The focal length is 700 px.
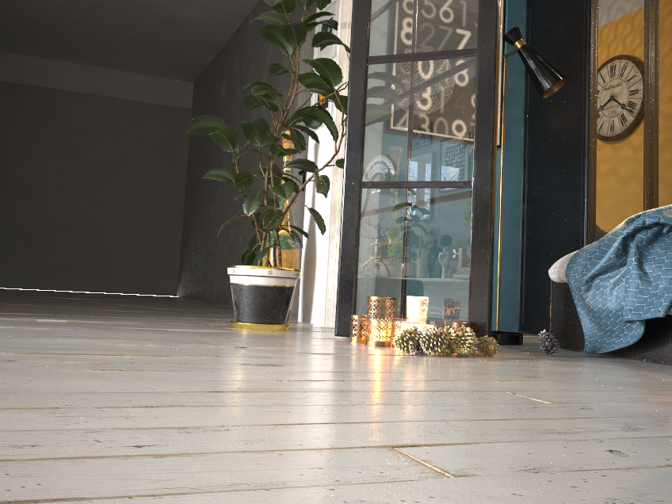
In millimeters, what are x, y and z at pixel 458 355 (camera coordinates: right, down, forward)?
(429, 361, 2487)

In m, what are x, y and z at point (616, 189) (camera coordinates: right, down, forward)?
(1.63, -0.36, 4.07)

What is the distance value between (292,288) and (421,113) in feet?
3.41

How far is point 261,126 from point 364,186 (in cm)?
73

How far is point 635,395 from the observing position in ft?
5.43

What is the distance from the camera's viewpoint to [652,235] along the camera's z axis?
262cm

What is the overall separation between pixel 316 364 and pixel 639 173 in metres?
2.97

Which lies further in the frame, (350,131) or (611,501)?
(350,131)

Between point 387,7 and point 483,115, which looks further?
point 387,7

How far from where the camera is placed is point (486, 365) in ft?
7.11

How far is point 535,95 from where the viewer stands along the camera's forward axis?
4.48 meters

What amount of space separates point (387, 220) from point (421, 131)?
0.40 meters

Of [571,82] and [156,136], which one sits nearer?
[571,82]

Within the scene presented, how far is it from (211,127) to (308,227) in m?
0.96

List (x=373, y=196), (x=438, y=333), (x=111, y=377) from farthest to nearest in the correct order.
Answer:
(x=373, y=196)
(x=438, y=333)
(x=111, y=377)

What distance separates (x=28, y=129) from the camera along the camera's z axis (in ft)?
29.3

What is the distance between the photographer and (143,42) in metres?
8.18

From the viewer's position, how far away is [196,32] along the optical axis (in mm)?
7772

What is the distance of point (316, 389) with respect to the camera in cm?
146

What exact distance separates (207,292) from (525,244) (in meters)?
4.33

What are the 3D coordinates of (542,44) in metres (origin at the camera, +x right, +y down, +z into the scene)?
(1.33, -1.33, 4.44)

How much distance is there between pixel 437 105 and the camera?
9.53 feet

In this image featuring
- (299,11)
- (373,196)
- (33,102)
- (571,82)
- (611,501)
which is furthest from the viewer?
(33,102)
